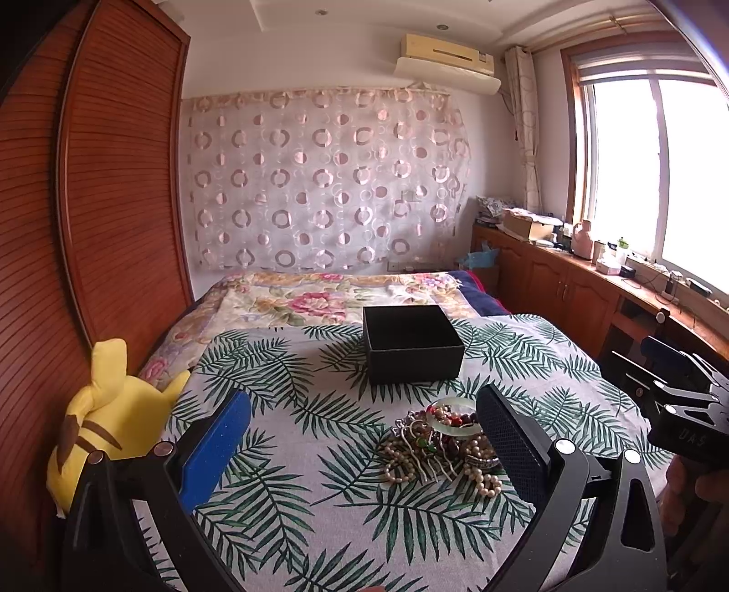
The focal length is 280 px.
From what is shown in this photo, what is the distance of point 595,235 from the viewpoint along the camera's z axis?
1234 millimetres

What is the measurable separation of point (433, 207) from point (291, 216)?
3.691ft

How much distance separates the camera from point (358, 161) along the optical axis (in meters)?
1.918

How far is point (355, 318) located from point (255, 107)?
1825 millimetres

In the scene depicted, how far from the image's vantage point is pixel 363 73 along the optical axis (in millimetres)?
1599

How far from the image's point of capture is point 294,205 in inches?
78.31

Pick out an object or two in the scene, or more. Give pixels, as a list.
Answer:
- yellow plush (105, 423)

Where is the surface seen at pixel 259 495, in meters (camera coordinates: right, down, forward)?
(-0.100, 0.177, 0.211)

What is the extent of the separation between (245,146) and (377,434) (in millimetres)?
2186

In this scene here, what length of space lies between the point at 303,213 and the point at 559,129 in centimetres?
213.8

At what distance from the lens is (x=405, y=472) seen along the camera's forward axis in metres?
0.245

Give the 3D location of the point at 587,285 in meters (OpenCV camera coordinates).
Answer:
(1.170, -0.130, 1.121)

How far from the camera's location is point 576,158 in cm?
134.4

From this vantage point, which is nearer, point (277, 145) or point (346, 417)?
point (346, 417)

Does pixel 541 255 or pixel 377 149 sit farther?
pixel 377 149

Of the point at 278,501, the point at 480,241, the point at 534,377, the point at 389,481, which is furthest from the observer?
the point at 480,241

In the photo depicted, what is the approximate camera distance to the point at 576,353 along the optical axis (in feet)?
1.336

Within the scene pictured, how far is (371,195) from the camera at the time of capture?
204.7 centimetres
